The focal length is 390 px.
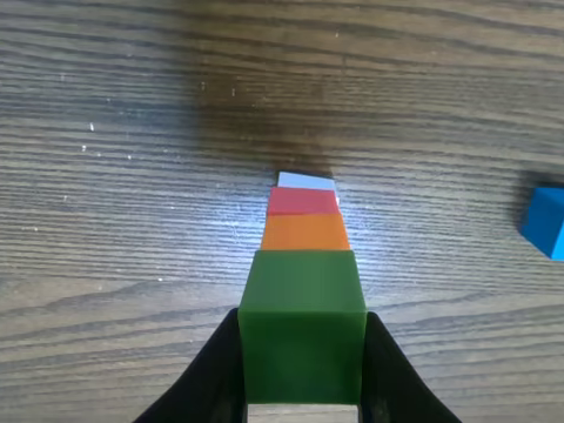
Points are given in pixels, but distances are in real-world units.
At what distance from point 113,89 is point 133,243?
7.4 centimetres

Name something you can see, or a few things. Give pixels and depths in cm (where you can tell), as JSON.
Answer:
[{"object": "white cube", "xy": [306, 182]}, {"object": "green cube", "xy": [303, 311], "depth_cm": 8.3}, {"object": "orange cube", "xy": [306, 233]}]

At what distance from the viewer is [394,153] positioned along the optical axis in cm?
17.6

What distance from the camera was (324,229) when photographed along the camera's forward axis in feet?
0.392

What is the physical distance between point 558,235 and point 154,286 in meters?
0.195

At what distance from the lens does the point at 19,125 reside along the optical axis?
0.179 metres

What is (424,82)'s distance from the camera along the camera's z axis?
0.541ft

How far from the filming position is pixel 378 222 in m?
0.189

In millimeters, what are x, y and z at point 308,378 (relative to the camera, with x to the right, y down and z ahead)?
(6, 38, 86)

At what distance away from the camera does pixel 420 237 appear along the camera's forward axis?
191mm

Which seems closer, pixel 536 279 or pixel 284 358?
pixel 284 358

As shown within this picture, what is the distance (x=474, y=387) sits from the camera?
0.224 metres

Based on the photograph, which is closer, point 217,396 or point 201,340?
point 217,396

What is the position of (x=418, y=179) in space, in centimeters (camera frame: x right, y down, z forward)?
(6.5, -1.5, 18.0)

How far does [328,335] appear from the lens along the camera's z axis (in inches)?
3.30

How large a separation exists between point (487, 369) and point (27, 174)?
26.8 cm

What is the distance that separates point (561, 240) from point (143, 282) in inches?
7.92

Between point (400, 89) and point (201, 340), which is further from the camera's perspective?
point (201, 340)
